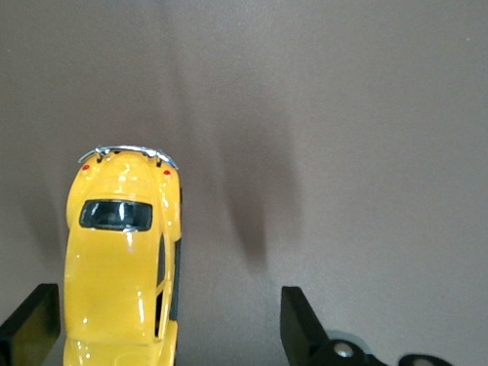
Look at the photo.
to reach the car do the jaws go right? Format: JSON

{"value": false}

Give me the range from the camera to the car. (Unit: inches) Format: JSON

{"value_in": 5.3}

